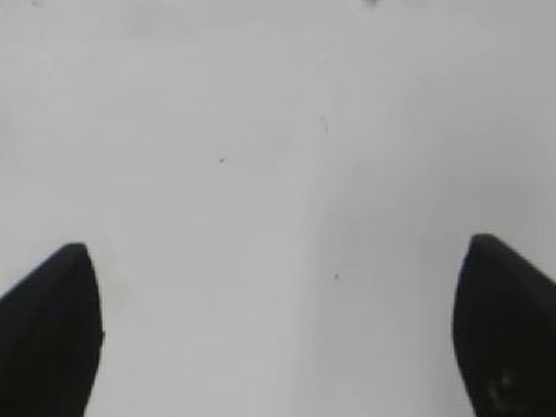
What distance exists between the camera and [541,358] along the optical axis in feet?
0.293

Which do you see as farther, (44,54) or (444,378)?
(444,378)

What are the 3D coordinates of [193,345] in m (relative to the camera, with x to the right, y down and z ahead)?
(-0.049, 0.078, 0.395)

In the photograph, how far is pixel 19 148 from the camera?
37.5cm

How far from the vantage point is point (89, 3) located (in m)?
0.367

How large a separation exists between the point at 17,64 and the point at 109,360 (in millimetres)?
174

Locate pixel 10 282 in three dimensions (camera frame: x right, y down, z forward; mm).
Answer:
(-150, 41, 384)

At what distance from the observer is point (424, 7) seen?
0.378 metres

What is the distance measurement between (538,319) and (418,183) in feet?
1.002

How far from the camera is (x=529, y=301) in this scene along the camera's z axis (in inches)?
3.75

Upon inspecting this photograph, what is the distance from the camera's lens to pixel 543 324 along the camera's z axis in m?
0.090

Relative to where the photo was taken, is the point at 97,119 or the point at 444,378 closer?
the point at 97,119

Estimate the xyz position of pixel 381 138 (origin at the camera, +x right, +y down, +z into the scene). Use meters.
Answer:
(0.060, -0.041, 0.387)

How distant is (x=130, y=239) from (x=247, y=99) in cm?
10.4

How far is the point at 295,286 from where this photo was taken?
0.395 meters

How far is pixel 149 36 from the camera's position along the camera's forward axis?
371 millimetres

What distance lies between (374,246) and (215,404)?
130 millimetres

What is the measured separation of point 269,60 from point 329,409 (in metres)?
0.206

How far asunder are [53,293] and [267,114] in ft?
0.947

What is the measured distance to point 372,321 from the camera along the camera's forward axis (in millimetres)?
400
